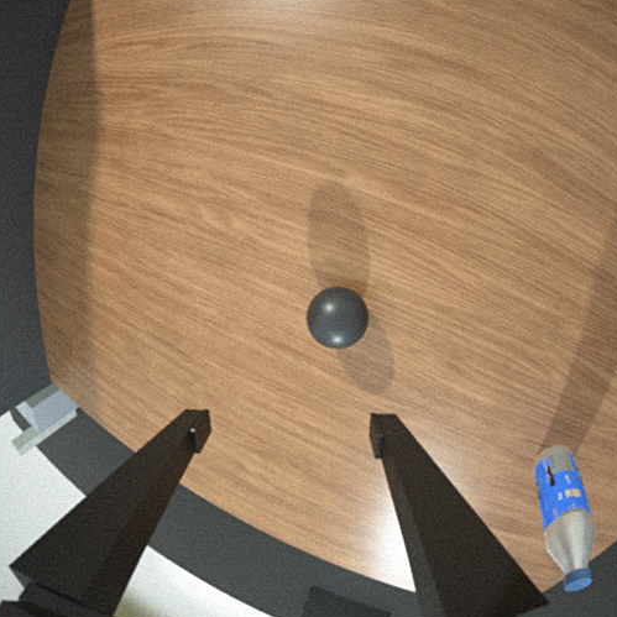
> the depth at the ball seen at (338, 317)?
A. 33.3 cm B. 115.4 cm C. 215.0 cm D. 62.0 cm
A. 33.3 cm
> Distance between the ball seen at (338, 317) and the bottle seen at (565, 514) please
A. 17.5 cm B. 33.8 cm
B. 33.8 cm
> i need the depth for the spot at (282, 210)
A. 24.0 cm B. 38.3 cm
B. 38.3 cm
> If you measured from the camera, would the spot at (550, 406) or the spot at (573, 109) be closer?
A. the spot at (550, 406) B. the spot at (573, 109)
B. the spot at (573, 109)
